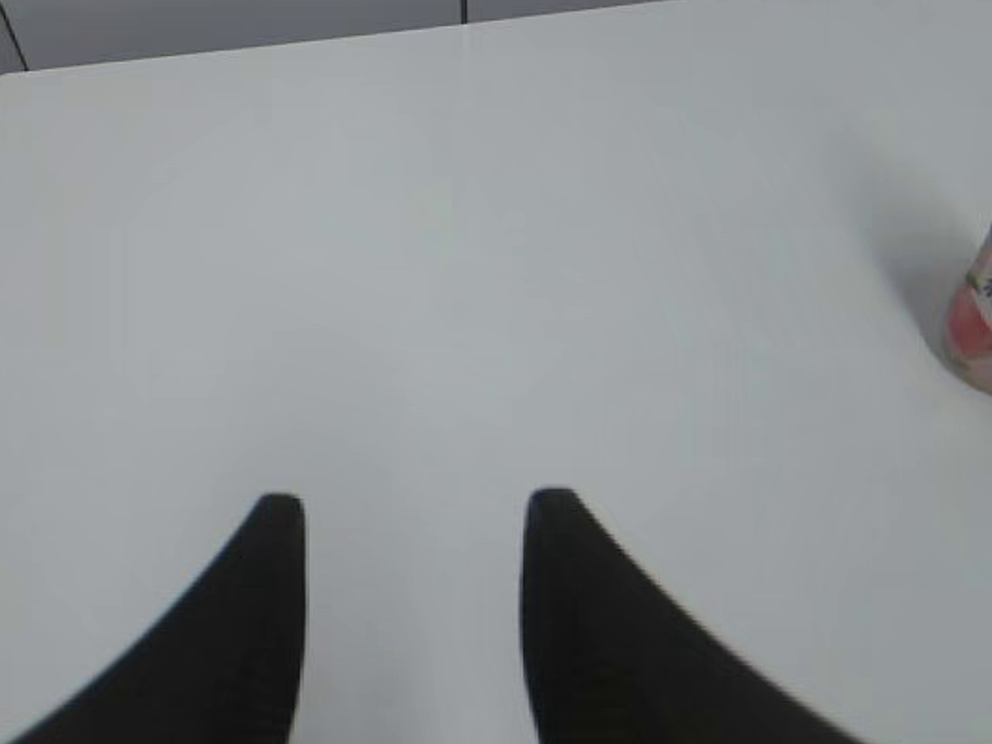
L/R of the bottle w.r.t. gripper: Right
fingertips to the bottle along approach axis: 12.1 inches
